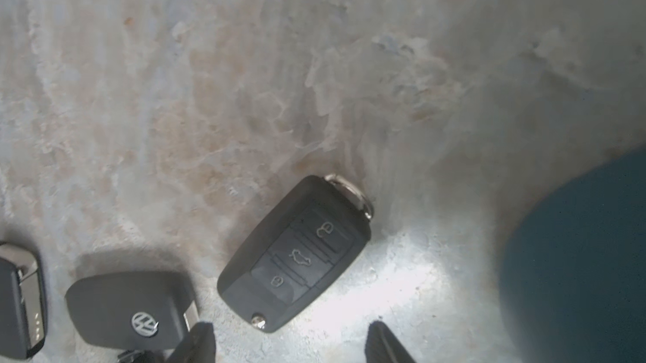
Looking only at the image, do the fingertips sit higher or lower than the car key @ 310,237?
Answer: The fingertips are lower in the image.
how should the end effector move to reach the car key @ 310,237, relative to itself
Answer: Looks like 0.7 cm right, 1.9 cm up and 2.2 cm forward.
